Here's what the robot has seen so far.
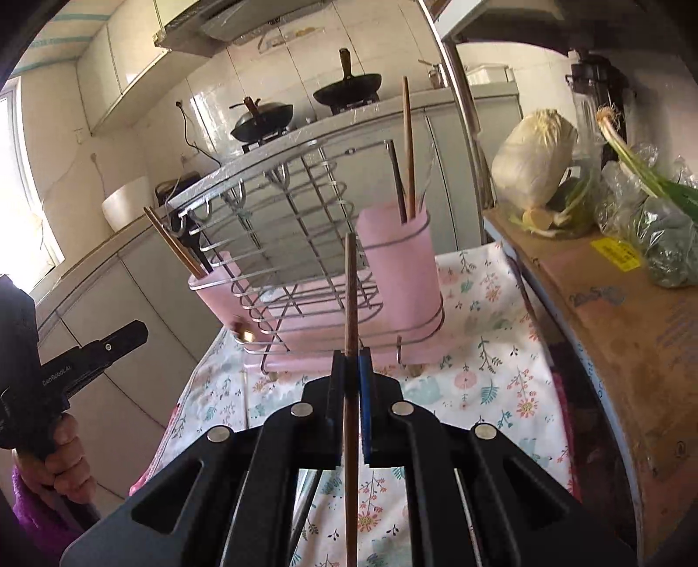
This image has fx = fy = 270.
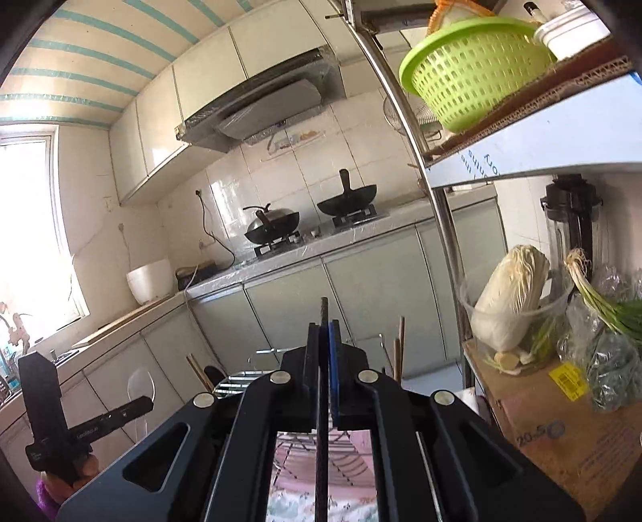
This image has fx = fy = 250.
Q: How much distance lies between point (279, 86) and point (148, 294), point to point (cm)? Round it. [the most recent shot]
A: approx. 135 cm
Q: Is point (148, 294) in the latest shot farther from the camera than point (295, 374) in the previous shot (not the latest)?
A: yes
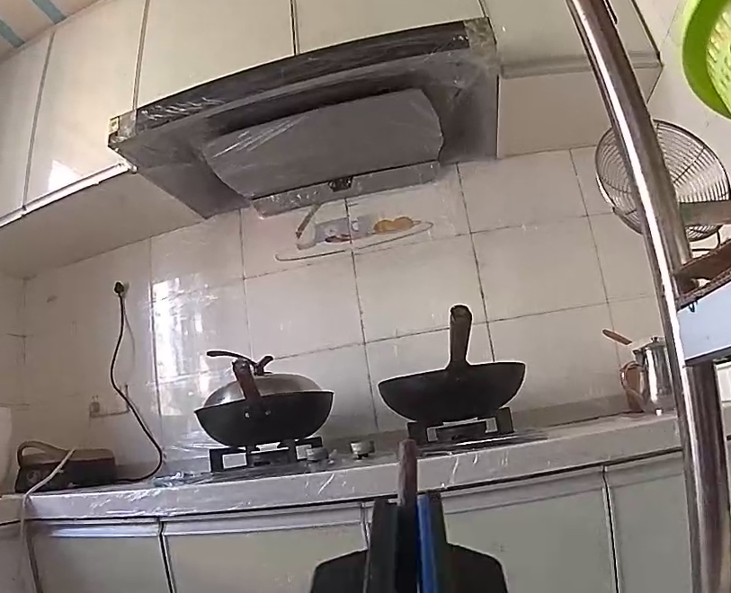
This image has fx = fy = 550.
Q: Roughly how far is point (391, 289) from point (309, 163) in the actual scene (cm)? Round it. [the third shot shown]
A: approx. 40 cm
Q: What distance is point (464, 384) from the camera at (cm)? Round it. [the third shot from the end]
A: approx. 24 cm
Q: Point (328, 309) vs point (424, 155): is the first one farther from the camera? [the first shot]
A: no
